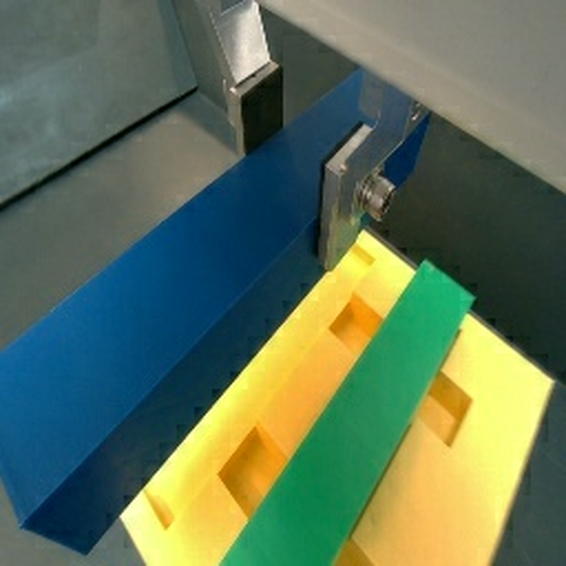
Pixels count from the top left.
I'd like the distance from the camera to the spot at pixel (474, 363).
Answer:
roughly 23.2 cm
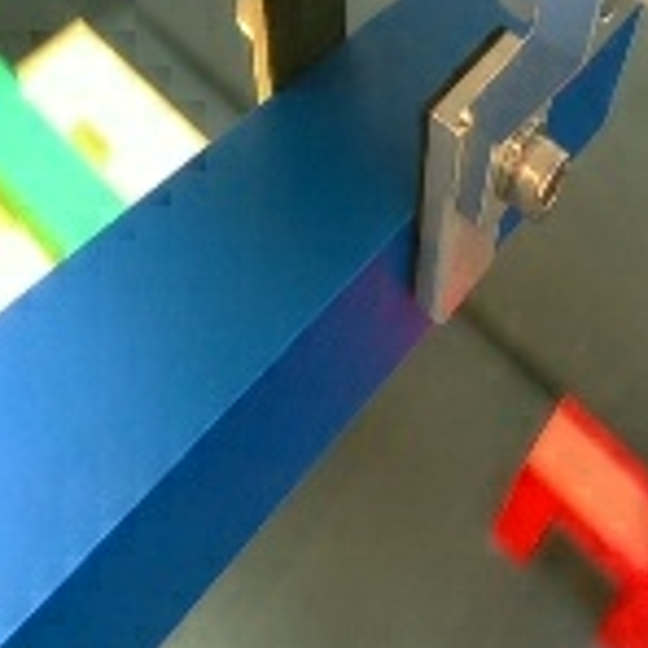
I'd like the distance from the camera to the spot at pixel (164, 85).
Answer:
roughly 49.3 cm
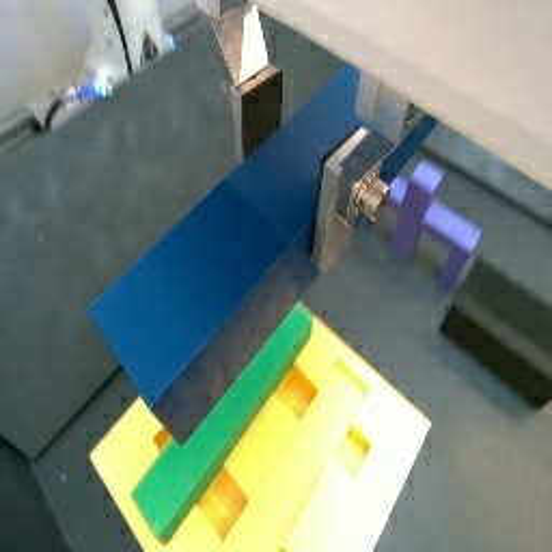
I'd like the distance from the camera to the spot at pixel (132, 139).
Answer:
roughly 40.6 cm
